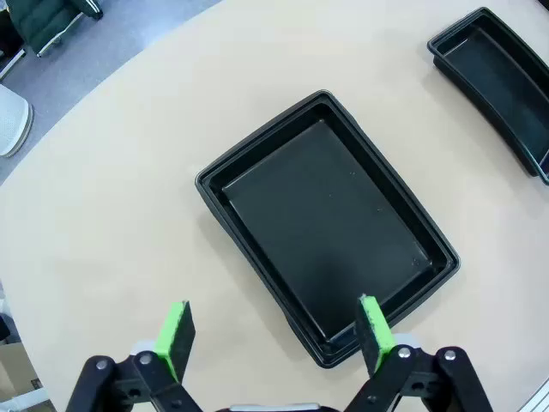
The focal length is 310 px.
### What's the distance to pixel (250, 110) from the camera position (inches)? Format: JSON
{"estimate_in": 11.4}

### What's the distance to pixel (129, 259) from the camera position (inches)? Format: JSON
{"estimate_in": 11.0}

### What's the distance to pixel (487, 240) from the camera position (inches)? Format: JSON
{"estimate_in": 9.5}

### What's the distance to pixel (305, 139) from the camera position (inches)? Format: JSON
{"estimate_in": 10.8}

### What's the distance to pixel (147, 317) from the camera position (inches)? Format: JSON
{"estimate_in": 10.5}

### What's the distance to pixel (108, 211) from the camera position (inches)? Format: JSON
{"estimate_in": 11.4}

